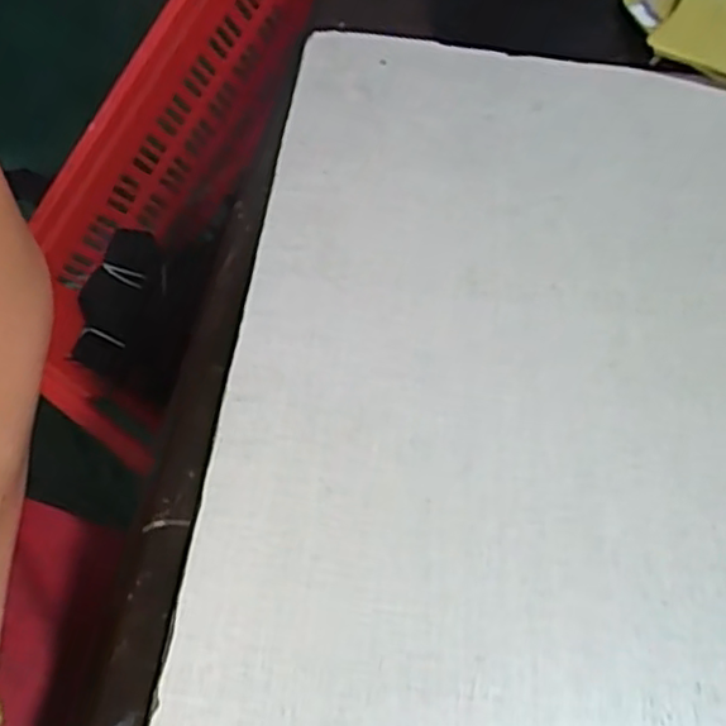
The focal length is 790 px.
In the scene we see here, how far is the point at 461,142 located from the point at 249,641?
26.0cm

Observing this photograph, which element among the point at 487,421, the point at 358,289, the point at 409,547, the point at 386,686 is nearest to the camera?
the point at 386,686

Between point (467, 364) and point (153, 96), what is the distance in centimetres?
67.5

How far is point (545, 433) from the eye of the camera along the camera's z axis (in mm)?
292

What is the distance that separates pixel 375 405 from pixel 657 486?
10.7 cm

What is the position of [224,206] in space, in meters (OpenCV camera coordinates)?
(-0.162, -0.182, 0.927)

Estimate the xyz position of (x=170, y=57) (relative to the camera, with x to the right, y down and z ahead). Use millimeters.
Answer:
(-208, -329, 862)

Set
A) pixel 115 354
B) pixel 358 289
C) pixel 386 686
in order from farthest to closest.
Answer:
pixel 115 354
pixel 358 289
pixel 386 686

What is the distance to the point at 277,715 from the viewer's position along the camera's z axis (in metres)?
0.228

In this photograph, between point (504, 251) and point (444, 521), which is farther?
point (504, 251)

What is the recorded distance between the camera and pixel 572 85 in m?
0.424

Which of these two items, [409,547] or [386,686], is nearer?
[386,686]

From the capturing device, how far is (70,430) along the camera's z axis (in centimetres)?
76.2

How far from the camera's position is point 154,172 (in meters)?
0.884

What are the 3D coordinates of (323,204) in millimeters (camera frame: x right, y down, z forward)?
(-18, -73, 367)

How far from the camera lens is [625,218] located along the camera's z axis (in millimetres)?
365

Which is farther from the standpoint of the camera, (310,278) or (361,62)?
(361,62)

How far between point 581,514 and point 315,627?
3.96 inches

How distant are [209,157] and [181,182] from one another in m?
0.043

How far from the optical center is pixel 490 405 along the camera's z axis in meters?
0.299

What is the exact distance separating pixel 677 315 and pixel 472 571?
0.150m

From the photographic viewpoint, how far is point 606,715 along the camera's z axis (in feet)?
0.762

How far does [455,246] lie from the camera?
35.2cm
